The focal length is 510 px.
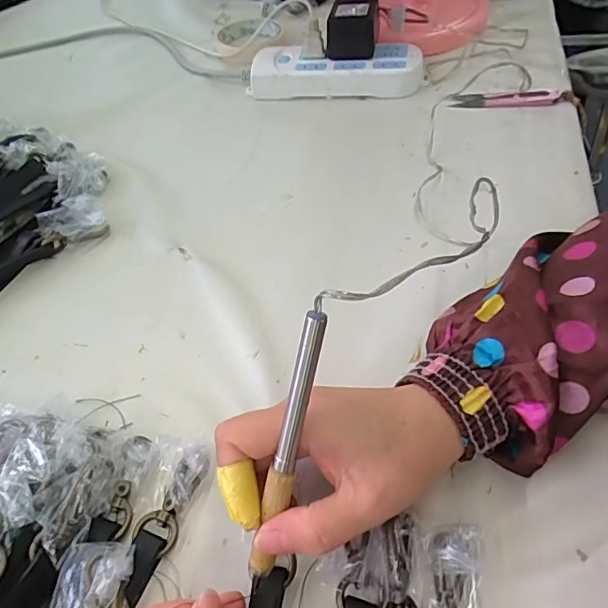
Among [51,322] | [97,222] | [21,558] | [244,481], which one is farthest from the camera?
[97,222]

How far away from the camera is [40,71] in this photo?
636 millimetres

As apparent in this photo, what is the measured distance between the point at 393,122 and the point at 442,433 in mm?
361

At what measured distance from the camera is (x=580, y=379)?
251 mm

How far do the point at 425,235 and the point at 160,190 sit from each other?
0.242 meters

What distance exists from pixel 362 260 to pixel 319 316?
19.4 centimetres

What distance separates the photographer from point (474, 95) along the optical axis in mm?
515

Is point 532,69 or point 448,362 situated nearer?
point 448,362

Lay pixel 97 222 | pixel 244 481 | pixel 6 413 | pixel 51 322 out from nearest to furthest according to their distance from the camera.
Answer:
pixel 244 481 → pixel 6 413 → pixel 51 322 → pixel 97 222

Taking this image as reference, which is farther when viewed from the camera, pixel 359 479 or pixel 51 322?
pixel 51 322

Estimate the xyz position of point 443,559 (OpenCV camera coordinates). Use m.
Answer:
(0.065, 0.118, 0.235)

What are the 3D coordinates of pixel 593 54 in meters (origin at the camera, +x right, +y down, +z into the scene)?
(0.688, -0.592, 1.205)

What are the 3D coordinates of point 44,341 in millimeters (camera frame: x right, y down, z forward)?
(-186, 27, 361)

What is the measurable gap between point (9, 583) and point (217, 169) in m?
0.361

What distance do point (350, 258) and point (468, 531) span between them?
0.696ft

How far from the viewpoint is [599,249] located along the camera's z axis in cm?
28.1

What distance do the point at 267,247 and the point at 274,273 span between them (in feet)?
0.097

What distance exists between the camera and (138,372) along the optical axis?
0.336 m

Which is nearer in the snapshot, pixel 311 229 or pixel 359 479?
pixel 359 479

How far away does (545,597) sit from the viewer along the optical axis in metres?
0.232

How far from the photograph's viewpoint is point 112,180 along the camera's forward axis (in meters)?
0.484

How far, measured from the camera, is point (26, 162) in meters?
0.458

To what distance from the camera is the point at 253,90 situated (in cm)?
56.5
